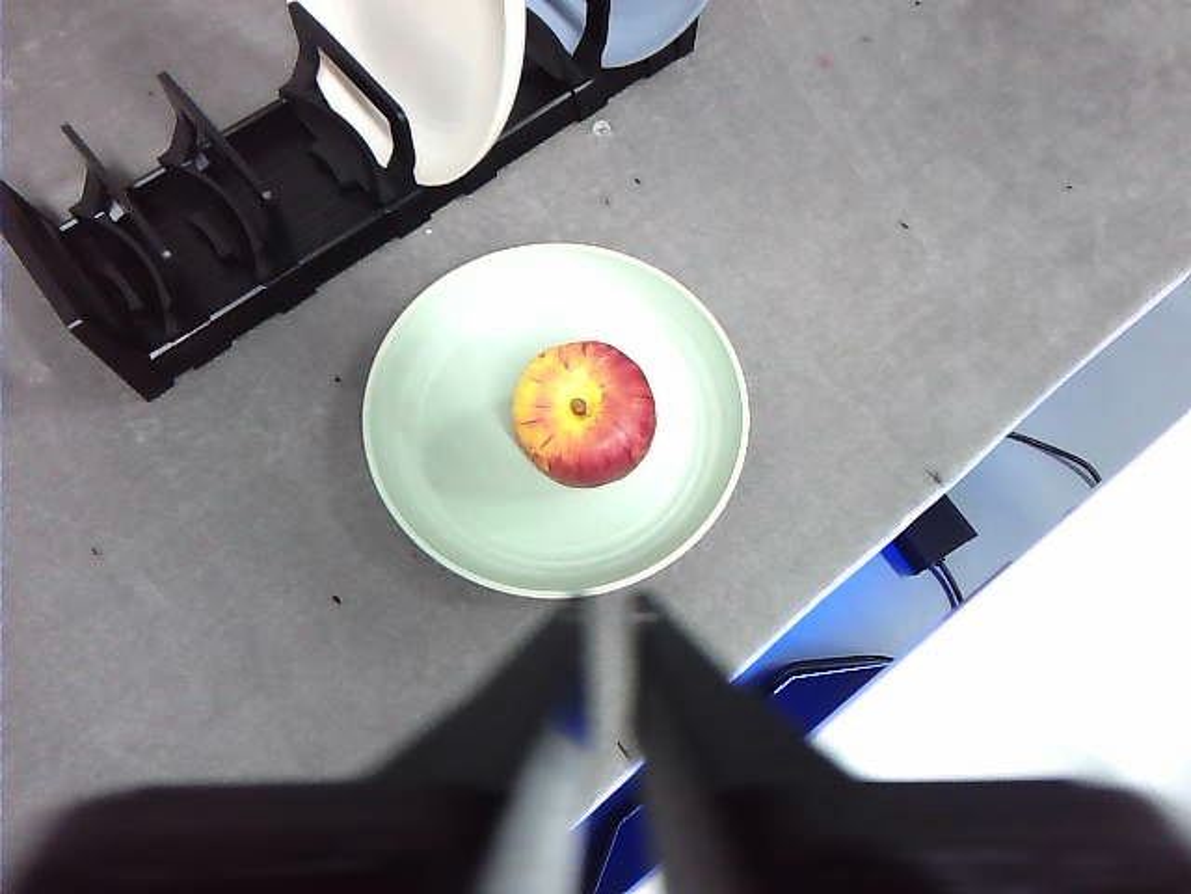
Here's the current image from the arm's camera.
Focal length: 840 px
gripper opening for the apple at (585, 419): 2.6 in.
object width the pale green plate at (456, 483): 7.8 in.
3D dist the apple at (585, 419) to the pale green plate at (456, 483): 3.7 in.
